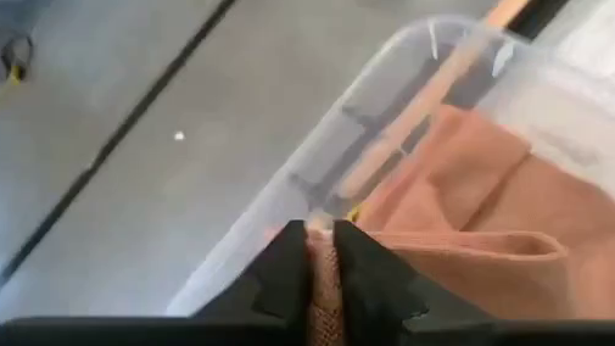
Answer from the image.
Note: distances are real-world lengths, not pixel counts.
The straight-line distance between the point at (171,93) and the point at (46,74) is 1.00 m.
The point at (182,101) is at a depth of 1.67 m.
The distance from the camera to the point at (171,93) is 1.71 m.
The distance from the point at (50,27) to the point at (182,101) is 1.28 m.
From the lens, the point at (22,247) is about 1.87 m away.
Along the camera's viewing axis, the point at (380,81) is 0.23 m out.
